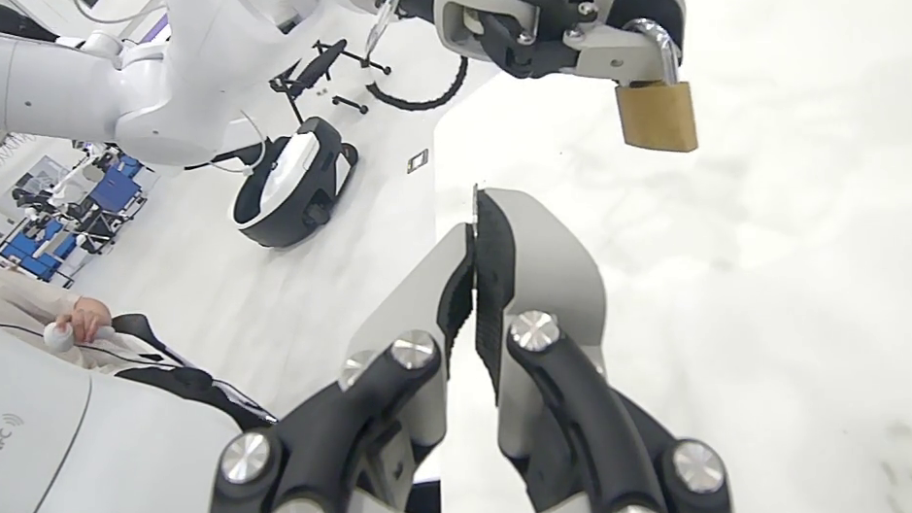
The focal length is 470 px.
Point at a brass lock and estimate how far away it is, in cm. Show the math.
Position in the image: (658, 115)
Endpoints: (615, 92), (685, 82)
Apparent span = sqrt((685 - 615)**2 + (92 - 82)**2) = 71 px
Actual span ~ 3.3 cm
Depth = focal length * actual span / apparent span = 470 * 3.3 / 71 = 21.8 cm
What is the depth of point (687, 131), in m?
0.227
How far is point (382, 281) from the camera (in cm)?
182.1
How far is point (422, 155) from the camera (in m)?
2.254
